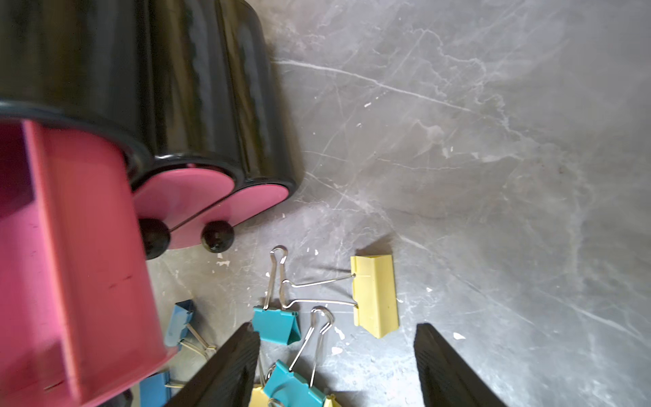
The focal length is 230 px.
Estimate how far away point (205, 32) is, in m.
0.174
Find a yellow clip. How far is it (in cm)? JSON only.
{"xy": [375, 294], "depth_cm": 16.7}
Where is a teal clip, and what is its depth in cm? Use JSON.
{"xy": [275, 324], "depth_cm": 21.1}
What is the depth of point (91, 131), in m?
0.106
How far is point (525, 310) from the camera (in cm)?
13.8
